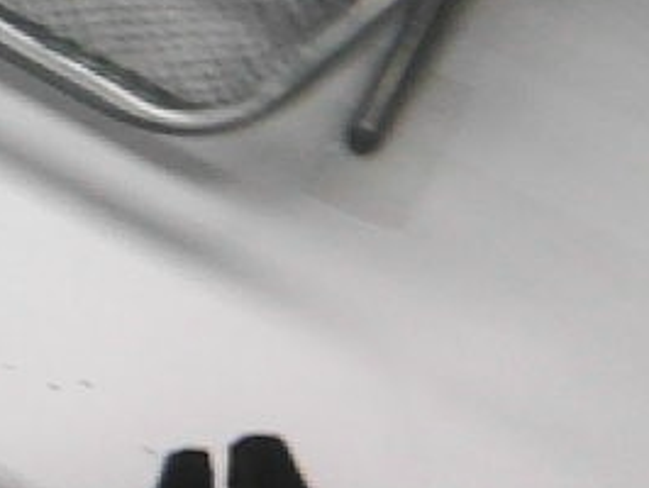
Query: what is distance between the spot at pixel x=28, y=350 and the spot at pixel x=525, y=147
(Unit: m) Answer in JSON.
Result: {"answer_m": 0.136}
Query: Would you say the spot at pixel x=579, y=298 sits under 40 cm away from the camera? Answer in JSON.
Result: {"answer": true}
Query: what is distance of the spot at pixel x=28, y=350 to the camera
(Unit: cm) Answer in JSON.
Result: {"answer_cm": 28.9}
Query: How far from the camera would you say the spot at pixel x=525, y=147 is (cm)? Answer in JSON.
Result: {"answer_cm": 31.4}
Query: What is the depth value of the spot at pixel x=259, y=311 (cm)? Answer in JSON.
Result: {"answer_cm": 29.9}
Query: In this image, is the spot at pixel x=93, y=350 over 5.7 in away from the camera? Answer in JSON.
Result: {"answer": true}
